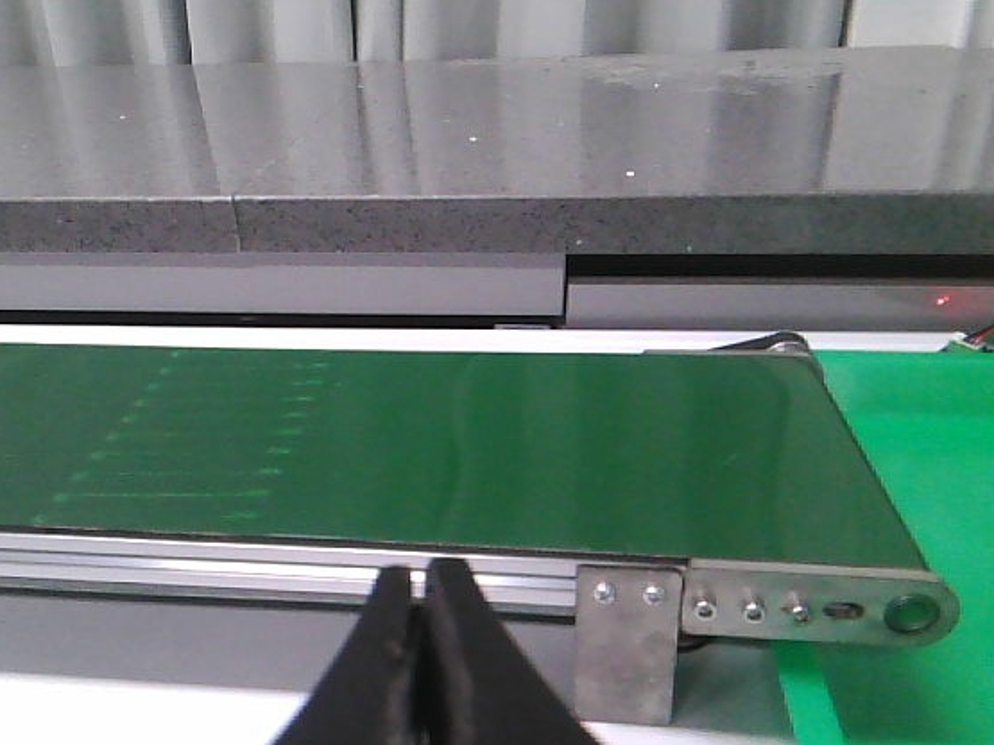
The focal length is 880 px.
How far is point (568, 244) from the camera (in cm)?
57.7
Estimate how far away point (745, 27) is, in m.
1.101
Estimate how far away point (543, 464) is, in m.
0.342
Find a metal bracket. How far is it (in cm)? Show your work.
Position in the image: (625, 602)
Opposite edges: (575, 641), (675, 646)
Apparent size = sqrt((675 - 575)^2 + (646 - 641)^2) = 100 px
Real size: about 3.3 cm
Distance = focal length * real size / apparent size = 880 * 3.3 / 100 = 29.0 cm
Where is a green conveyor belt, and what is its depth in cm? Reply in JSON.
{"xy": [892, 724], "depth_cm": 31.0}
